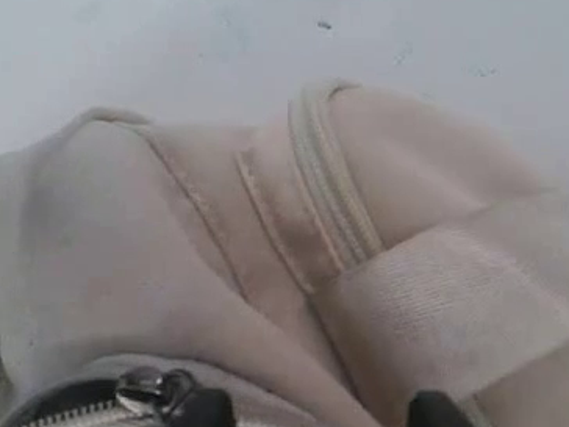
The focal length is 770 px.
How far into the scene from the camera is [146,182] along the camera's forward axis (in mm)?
184

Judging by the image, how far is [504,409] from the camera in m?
0.182

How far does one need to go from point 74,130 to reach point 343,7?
17.0 centimetres

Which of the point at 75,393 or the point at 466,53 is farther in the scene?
the point at 466,53

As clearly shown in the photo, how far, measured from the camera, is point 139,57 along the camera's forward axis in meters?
0.396

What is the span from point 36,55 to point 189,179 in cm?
28.5

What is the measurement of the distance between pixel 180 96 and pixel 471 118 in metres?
0.148

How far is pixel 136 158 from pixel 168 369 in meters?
0.064

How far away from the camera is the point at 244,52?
14.17 inches

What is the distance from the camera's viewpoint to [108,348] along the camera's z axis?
155 millimetres

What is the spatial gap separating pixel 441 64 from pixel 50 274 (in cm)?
19.2

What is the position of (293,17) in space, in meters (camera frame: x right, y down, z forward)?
(0.004, -0.087, 0.347)

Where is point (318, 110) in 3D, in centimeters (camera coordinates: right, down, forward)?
(0.8, -2.5, 18.6)

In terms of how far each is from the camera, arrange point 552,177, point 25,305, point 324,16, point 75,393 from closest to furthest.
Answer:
point 75,393
point 25,305
point 552,177
point 324,16

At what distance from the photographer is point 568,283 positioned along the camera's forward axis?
182 millimetres

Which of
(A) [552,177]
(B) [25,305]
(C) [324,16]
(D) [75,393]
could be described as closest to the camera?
(D) [75,393]

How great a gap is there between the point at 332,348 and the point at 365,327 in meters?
0.010

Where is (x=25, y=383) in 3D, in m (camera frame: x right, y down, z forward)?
(-0.054, 0.036, 0.162)

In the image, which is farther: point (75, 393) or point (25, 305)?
point (25, 305)

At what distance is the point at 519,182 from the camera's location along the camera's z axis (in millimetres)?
207

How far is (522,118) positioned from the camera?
0.948ft

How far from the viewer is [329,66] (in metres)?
0.336
